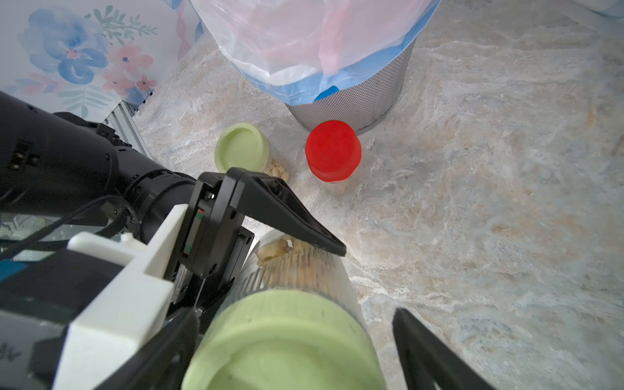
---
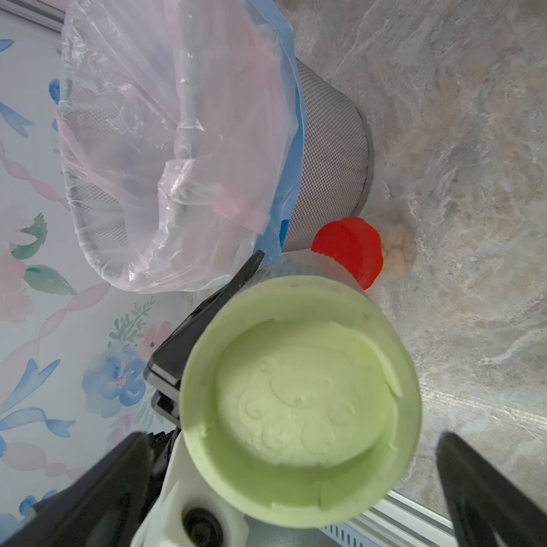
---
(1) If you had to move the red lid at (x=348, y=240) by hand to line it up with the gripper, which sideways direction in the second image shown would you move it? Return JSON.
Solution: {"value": "left"}
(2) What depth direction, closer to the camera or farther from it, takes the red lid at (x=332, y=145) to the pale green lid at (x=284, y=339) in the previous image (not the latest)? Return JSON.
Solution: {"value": "closer"}
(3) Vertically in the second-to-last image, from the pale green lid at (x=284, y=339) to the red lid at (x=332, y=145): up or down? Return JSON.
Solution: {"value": "up"}
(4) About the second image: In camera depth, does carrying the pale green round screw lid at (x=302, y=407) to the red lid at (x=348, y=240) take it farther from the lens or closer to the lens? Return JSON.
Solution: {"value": "farther"}
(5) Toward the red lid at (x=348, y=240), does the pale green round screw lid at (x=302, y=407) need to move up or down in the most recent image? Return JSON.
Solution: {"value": "up"}
